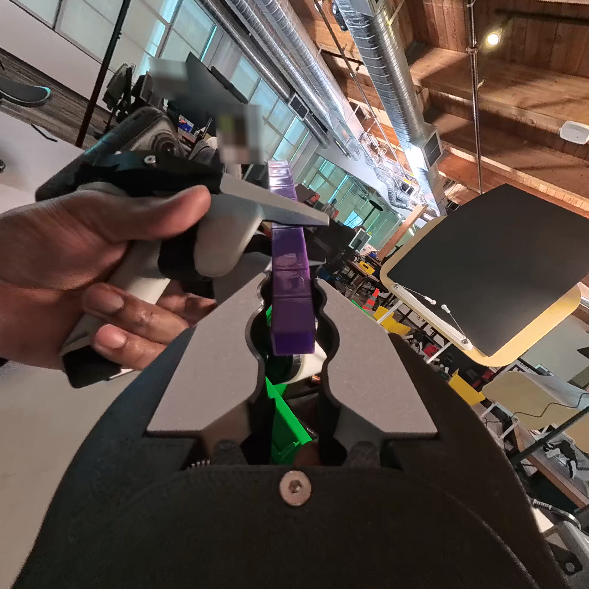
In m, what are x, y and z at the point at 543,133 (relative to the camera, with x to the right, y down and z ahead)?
(3.159, -2.020, 3.452)

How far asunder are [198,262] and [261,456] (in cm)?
17.7

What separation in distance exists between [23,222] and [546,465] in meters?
1.973

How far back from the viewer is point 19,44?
401.2 centimetres

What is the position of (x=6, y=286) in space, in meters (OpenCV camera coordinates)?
(-0.141, -0.004, 0.133)

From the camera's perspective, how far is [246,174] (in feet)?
6.455

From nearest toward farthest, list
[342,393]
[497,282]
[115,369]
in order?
[342,393], [115,369], [497,282]

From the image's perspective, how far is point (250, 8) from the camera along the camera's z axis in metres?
4.126

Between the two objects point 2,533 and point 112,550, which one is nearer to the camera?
point 112,550

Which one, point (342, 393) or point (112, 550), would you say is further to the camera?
point (342, 393)

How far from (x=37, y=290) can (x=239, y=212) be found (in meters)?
0.112

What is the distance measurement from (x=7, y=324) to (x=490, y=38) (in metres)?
3.962

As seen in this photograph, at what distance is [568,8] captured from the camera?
2215mm

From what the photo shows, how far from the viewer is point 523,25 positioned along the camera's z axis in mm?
2549

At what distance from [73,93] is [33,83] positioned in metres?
0.857

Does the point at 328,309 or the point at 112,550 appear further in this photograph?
the point at 328,309

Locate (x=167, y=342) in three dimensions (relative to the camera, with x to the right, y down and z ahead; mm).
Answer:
(-76, 29, 161)

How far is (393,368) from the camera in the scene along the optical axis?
0.081 meters

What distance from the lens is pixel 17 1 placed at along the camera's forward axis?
3838 mm

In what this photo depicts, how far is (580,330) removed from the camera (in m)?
4.827

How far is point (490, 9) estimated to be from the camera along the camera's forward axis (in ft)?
8.562

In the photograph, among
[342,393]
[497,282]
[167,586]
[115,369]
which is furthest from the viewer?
[497,282]

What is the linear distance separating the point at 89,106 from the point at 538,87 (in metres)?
4.402
